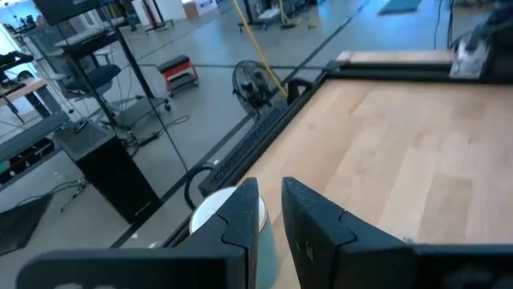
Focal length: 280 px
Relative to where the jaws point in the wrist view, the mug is 0.203 m down.
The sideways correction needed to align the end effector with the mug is 0.023 m right.
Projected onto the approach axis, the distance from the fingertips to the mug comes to 0.170 m.
